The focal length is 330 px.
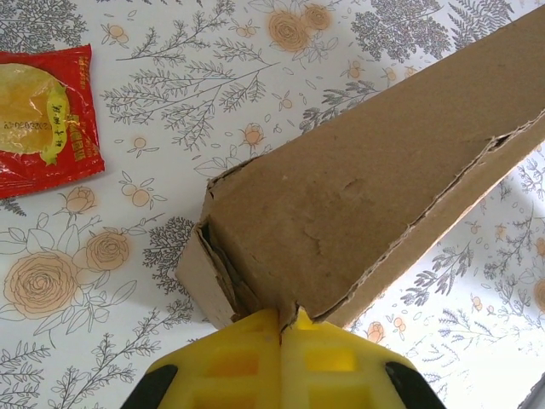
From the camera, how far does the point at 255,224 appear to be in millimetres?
92

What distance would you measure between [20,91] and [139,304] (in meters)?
0.16

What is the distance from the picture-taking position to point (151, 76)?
263mm

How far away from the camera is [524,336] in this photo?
34.3 cm

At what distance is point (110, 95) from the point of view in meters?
0.25

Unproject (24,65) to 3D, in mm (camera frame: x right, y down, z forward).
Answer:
(-166, -92, 217)

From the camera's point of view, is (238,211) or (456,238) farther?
(456,238)

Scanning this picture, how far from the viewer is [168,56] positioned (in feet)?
0.89

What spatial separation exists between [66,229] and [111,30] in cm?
15.9

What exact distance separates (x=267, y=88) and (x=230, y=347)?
0.26 metres

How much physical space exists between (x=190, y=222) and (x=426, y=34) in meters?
0.35

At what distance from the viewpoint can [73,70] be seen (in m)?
0.23

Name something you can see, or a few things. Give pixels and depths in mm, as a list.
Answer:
- red snack packet (42, 118): 217 mm

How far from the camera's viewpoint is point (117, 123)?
246 millimetres

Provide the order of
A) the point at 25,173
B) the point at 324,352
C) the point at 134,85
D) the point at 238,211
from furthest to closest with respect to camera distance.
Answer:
the point at 134,85
the point at 25,173
the point at 238,211
the point at 324,352

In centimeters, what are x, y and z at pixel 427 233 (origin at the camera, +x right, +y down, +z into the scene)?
(6.3, 1.2, 13.6)

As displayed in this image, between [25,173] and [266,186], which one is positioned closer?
[266,186]

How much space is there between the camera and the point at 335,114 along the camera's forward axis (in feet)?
1.04
